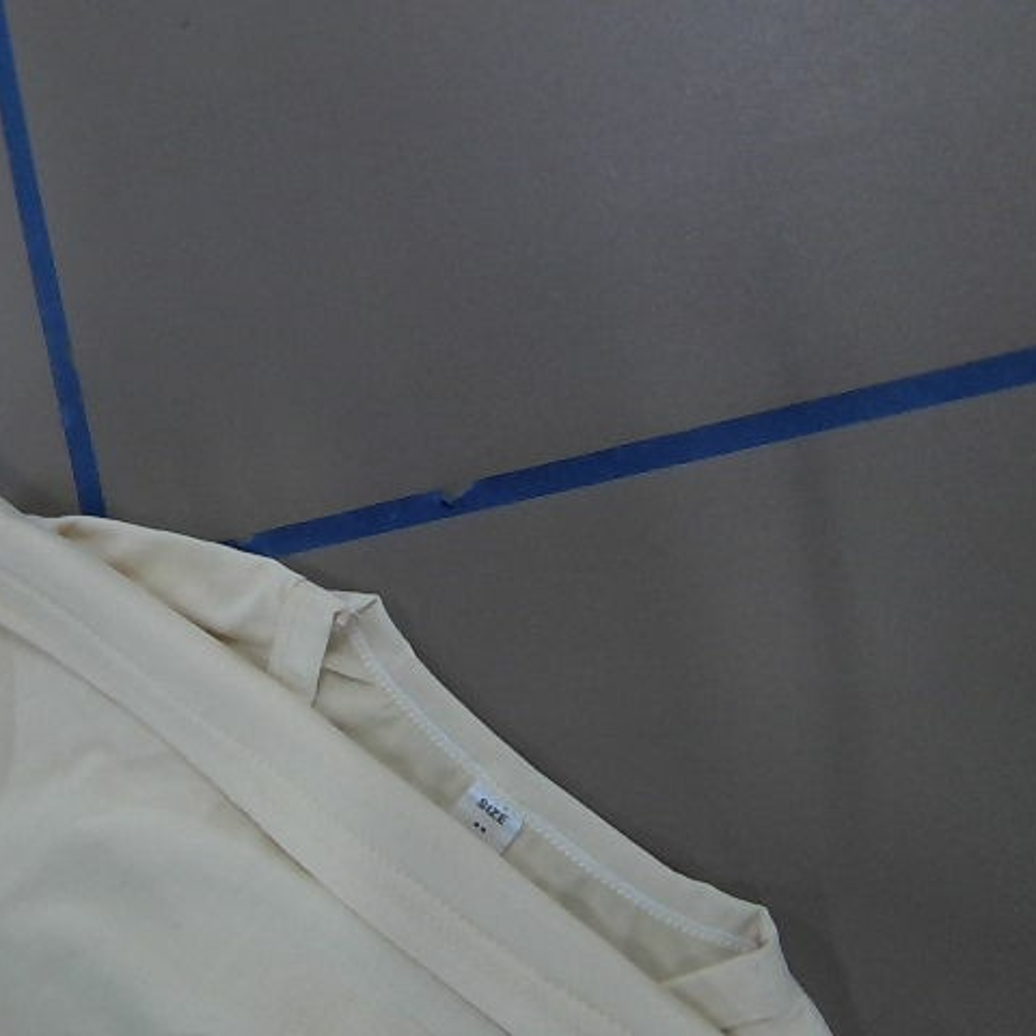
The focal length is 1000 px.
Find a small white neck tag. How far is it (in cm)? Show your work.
Position in the image: (482, 810)
Endpoints: (463, 796), (514, 836)
Span in pixels = √((514 - 463)² + (836 - 796)²) = 65 px
Physical span ≈ 2.0 cm
Distance = focal length × physical span / span in pixels = 1000 × 2.0 / 65 = 30.8 cm
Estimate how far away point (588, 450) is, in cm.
31.0
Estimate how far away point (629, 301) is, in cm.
30.4
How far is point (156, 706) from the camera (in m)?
0.34
